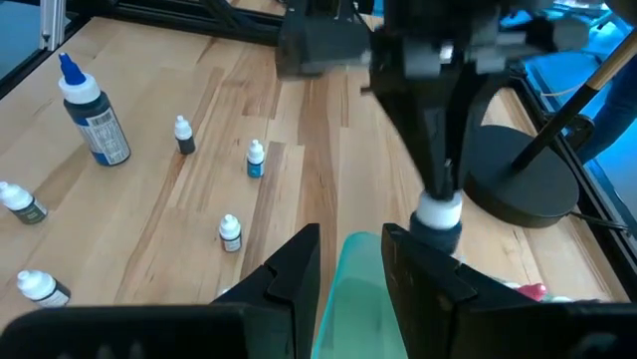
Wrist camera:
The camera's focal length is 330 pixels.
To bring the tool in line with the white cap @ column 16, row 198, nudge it left.
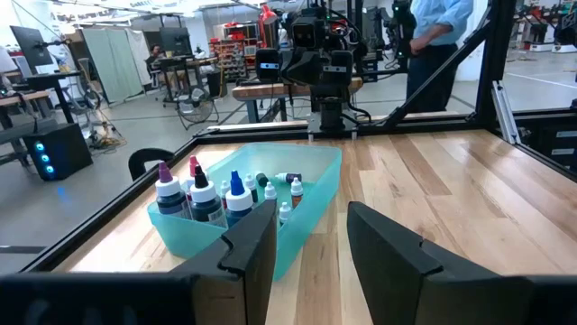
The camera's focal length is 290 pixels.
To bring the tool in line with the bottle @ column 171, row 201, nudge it left.
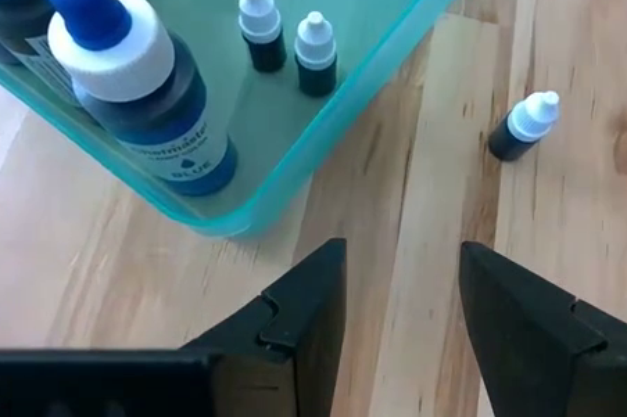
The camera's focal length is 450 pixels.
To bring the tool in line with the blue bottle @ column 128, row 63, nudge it left.
